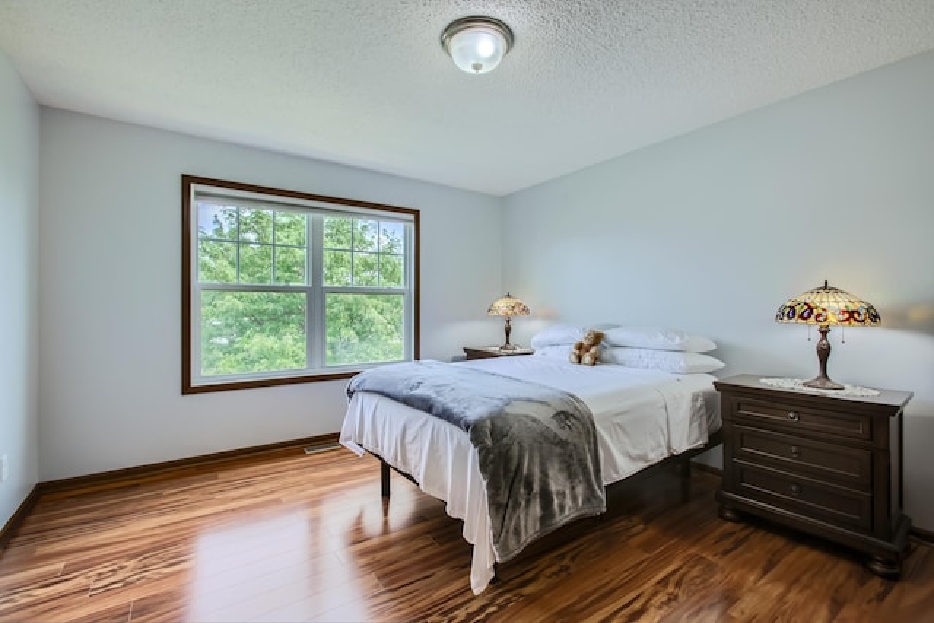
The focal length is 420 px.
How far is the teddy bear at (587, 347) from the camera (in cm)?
311.0
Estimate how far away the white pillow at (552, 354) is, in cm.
343.9
